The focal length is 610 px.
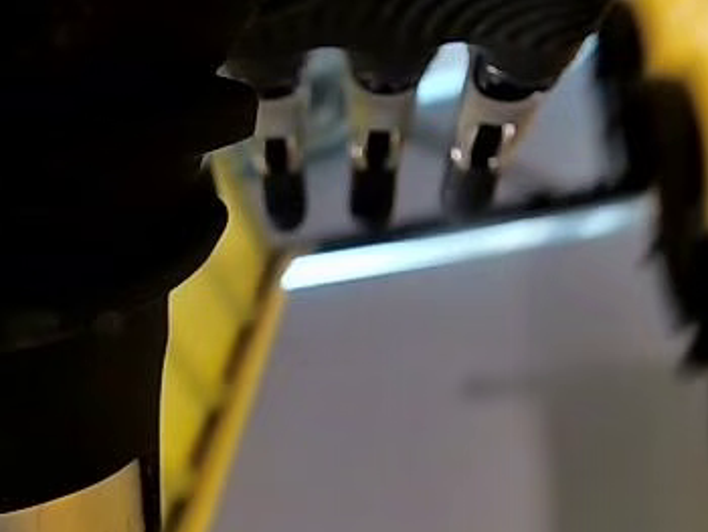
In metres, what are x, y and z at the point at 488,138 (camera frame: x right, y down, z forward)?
(0.036, -0.034, 0.171)

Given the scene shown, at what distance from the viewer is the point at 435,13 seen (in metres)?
0.10

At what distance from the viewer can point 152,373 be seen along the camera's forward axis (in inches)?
2.93

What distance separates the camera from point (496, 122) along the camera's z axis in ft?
0.54

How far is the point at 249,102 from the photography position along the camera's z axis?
0.243ft

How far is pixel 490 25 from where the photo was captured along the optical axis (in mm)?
101

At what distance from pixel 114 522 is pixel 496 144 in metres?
0.14

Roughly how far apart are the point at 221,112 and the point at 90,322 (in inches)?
1.04

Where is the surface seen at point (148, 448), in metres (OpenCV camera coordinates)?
(-0.028, 0.025, 0.078)

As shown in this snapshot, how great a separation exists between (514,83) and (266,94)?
0.06m

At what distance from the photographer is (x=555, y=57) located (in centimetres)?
11.5

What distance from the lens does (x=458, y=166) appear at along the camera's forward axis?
0.617ft

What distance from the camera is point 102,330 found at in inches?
2.53

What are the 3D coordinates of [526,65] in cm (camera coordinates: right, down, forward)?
(3.1, -3.6, 11.8)

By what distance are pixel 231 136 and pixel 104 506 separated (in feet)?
0.16

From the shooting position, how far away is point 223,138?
69 millimetres
